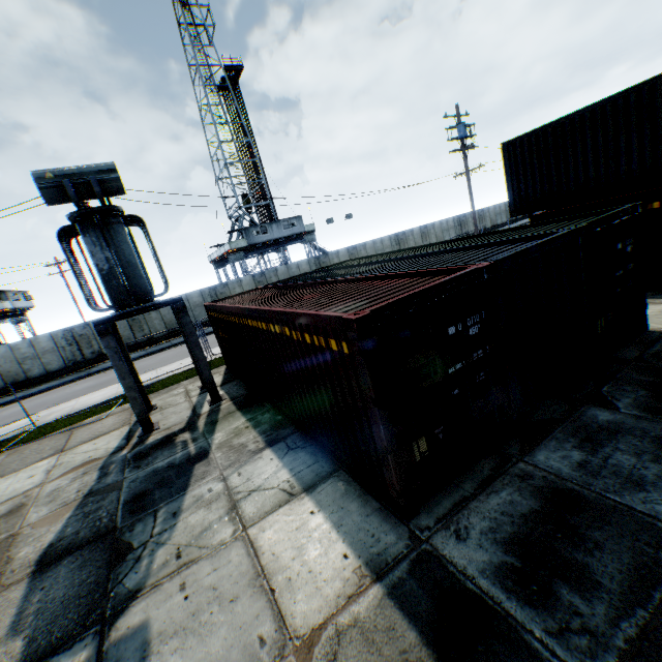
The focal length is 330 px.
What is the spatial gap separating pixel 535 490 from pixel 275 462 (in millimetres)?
4598

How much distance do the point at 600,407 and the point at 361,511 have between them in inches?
180

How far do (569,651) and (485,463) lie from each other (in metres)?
2.48

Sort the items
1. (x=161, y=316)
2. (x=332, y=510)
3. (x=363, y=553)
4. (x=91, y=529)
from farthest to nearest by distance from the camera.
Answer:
(x=161, y=316)
(x=91, y=529)
(x=332, y=510)
(x=363, y=553)

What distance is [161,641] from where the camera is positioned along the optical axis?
3943 millimetres

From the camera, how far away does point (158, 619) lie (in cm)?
423

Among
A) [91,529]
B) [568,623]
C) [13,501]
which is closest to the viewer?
[568,623]

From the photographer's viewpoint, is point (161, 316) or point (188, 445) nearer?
point (188, 445)

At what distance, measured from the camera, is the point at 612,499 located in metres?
4.14

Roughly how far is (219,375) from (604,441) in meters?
12.6

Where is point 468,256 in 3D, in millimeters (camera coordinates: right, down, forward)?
(3049, -1668, 7363)

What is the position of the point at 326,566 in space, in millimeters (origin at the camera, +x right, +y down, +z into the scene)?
(-61, 3063, 4309)

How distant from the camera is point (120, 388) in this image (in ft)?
54.6

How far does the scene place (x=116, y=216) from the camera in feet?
30.4

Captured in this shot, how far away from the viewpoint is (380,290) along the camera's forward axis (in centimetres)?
605

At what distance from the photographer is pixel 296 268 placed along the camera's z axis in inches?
1319

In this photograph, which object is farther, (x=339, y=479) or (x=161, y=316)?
(x=161, y=316)

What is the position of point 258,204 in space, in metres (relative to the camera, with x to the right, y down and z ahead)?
(-8.47, -14.71, 38.44)

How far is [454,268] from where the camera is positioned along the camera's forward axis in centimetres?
548

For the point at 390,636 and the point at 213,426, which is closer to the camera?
the point at 390,636

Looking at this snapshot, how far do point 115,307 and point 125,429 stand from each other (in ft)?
14.2

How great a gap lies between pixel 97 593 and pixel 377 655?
4271 mm

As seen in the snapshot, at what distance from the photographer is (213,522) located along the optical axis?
18.5 ft
